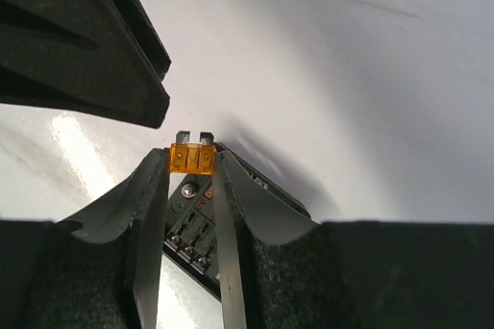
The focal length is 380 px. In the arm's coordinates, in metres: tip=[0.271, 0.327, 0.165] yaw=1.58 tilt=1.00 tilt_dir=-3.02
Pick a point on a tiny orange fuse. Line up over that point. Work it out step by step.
Tiny orange fuse: at (189, 158)
Spot straight below the gripper: (183, 158)
Error right in the image ≈ 0.003 m
Error up in the image ≈ 0.000 m
Image right, in the arm's axes = (cos(yaw), sin(yaw)) = (cos(1.58), sin(1.58)) = (-0.009, 1.000)
Image up, in the arm's axes = (-sin(yaw), cos(yaw)) = (-1.000, -0.009)
Move = error right · image right + error up · image up = 0.003 · (-0.009, 1.000) + 0.000 · (-1.000, -0.009) = (0.000, 0.003) m
Goal = tip + move = (0.271, 0.327) + (0.000, 0.003) = (0.271, 0.330) m
Distance to move = √(0.000² + 0.003²) = 0.003 m
Lined up before the move (within 0.02 m)? 0.003 < 0.02, so yes
